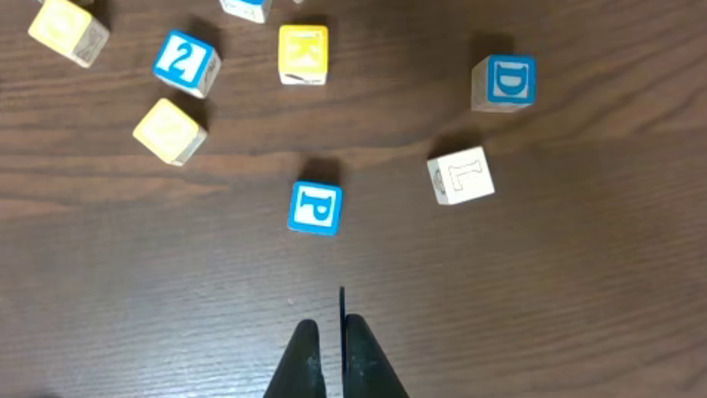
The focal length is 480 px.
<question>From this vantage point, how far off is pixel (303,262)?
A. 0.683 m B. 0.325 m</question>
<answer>B</answer>
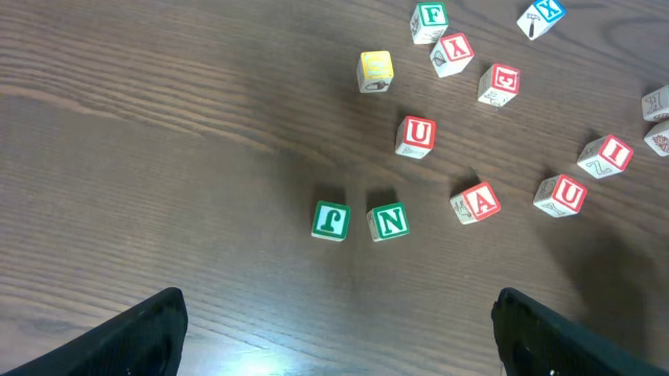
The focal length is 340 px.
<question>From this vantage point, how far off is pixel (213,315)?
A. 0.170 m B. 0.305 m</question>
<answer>B</answer>
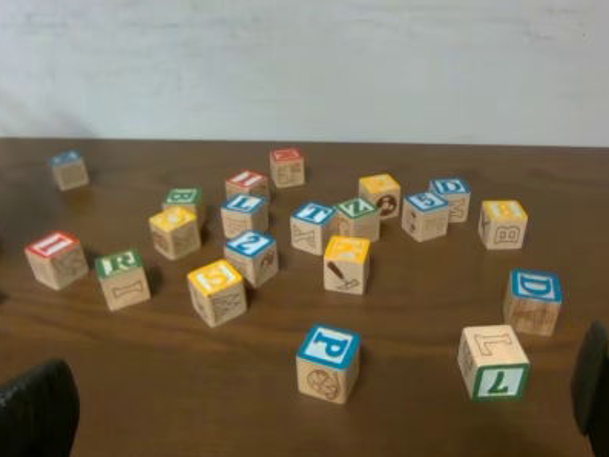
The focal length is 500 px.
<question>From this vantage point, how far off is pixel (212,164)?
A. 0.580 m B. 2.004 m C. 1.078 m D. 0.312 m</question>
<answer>A</answer>
